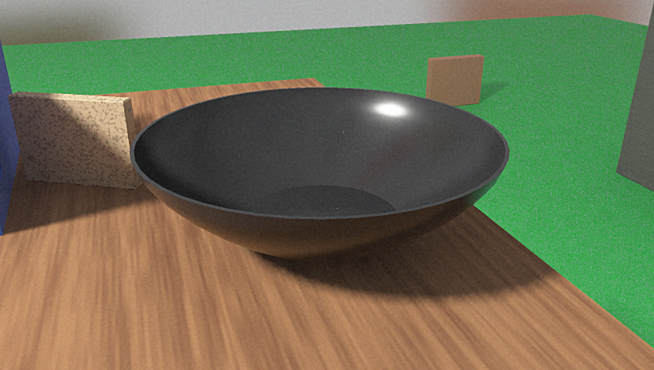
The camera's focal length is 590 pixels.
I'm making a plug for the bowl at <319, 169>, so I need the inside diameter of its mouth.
approx. 197 mm
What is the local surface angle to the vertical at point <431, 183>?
approx. 51°
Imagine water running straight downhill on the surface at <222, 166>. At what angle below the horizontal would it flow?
approx. 40°
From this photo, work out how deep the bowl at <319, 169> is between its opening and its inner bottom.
approx. 52 mm
